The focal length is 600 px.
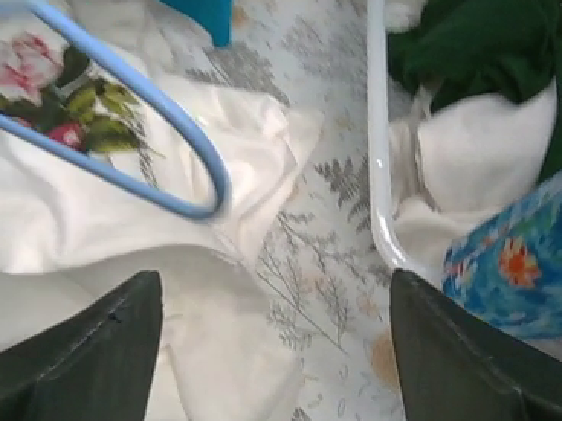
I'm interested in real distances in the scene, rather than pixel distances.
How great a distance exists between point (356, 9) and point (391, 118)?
12.6cm

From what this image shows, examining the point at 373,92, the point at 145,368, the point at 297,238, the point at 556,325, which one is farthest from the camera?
the point at 297,238

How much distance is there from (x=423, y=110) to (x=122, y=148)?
0.772ft

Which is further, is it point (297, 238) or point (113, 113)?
point (297, 238)

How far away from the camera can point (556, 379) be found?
8.1 centimetres

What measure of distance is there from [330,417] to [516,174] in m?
0.21

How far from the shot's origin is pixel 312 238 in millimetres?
468

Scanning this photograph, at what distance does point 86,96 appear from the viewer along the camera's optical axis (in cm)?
42.3

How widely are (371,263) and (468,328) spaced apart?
0.37 m

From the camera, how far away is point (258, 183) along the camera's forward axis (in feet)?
1.45

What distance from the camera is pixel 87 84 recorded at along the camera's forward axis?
42.7 cm

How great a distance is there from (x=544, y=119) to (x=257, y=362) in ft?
0.83

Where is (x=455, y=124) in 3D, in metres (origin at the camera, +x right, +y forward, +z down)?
(0.121, 0.415, -0.060)

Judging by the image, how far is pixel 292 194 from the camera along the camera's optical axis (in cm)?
48.2

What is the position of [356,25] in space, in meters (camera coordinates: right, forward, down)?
(0.071, 0.562, -0.174)

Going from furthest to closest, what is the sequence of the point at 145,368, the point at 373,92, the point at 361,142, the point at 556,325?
the point at 361,142, the point at 373,92, the point at 556,325, the point at 145,368

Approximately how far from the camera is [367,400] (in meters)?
0.42

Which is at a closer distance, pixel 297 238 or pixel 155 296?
pixel 155 296

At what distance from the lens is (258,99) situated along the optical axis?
470mm

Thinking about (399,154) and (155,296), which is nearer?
(155,296)

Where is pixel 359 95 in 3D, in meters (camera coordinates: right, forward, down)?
(0.070, 0.530, -0.102)

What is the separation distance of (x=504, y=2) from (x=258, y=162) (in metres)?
0.21

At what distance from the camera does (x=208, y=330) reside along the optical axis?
42.5 cm
